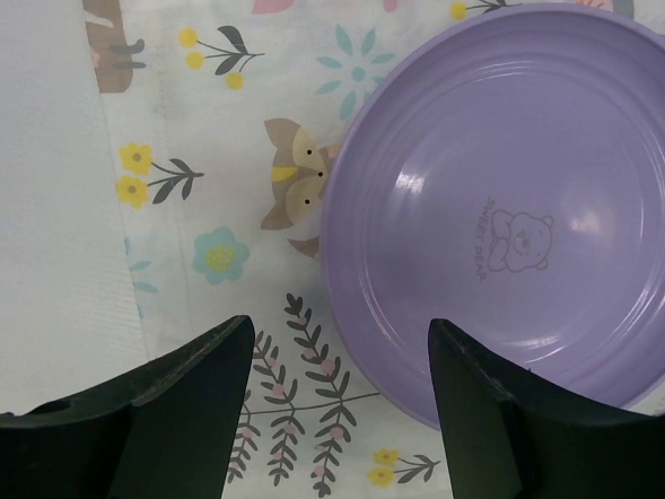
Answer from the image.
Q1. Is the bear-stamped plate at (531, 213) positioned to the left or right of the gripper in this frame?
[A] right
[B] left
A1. A

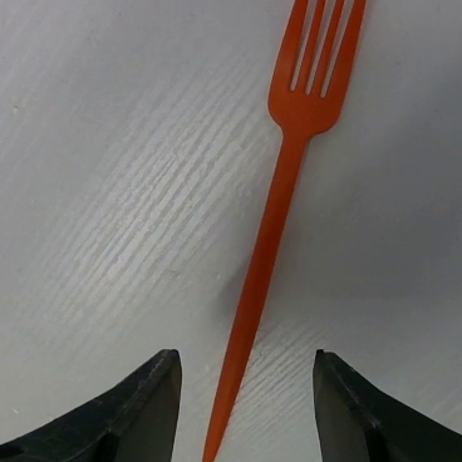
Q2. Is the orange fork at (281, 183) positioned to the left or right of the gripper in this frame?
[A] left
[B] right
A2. B

